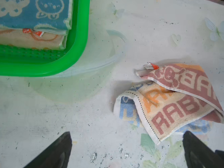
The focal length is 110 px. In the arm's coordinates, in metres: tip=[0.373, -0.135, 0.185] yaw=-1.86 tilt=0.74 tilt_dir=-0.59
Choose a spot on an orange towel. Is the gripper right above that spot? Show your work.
Orange towel: at (14, 38)
Going straight down, the gripper lands at: (106, 116)
Gap right in the image ≈ -0.177 m
Gap up in the image ≈ 0.137 m
Image right, in the arm's axes = (cos(yaw), sin(yaw)) = (cos(-1.86), sin(-1.86)) = (-0.285, -0.958)
Image up, in the arm's axes = (-sin(yaw), cos(yaw)) = (0.958, -0.285)
Move = gap right × image right + gap up × image up = -0.177 × (-0.285, -0.958) + 0.137 × (0.958, -0.285) = (0.182, 0.131) m
Target = tip + move = (0.373, -0.135) + (0.182, 0.131) = (0.555, -0.004) m
Distance to move = √(0.182² + 0.131²) = 0.224 m
Lined up (within 0.02 m)? 0.224 ≥ 0.02, so no
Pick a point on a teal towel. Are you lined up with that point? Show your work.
Teal towel: at (18, 3)
Going straight down, the gripper lands at: (106, 116)
Gap right in the image ≈ -0.175 m
Gap up in the image ≈ 0.200 m
Image right, in the arm's axes = (cos(yaw), sin(yaw)) = (cos(-1.86), sin(-1.86)) = (-0.285, -0.958)
Image up, in the arm's axes = (-sin(yaw), cos(yaw)) = (0.958, -0.285)
Move = gap right × image right + gap up × image up = -0.175 × (-0.285, -0.958) + 0.200 × (0.958, -0.285) = (0.241, 0.111) m
Target = tip + move = (0.373, -0.135) + (0.241, 0.111) = (0.614, -0.024) m
Distance to move = √(0.241² + 0.111²) = 0.265 m
Lined up (within 0.02 m)? 0.265 ≥ 0.02, so no
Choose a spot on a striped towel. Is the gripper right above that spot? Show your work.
Striped towel: at (168, 102)
Going straight down, the gripper lands at: (106, 116)
Gap right in the image ≈ 0.148 m
Gap up in the image ≈ 0.028 m
Image right, in the arm's axes = (cos(yaw), sin(yaw)) = (cos(-1.86), sin(-1.86)) = (-0.285, -0.958)
Image up, in the arm's axes = (-sin(yaw), cos(yaw)) = (0.958, -0.285)
Move = gap right × image right + gap up × image up = 0.148 × (-0.285, -0.958) + 0.028 × (0.958, -0.285) = (-0.015, -0.150) m
Target = tip + move = (0.373, -0.135) + (-0.015, -0.150) = (0.358, -0.285) m
Distance to move = √((-0.015)² + (-0.150)²) = 0.151 m
Lined up (within 0.02 m)? 0.151 ≥ 0.02, so no
